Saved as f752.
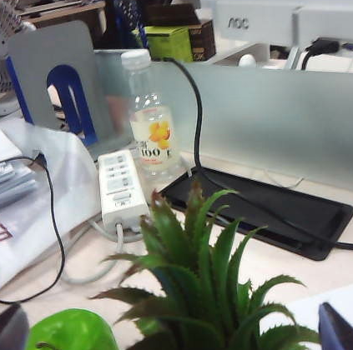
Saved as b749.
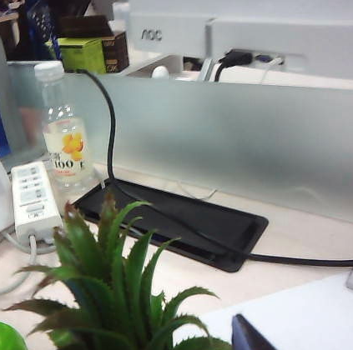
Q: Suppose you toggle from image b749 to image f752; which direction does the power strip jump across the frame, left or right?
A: right
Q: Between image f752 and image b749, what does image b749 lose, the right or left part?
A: left
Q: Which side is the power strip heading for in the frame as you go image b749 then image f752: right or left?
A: right
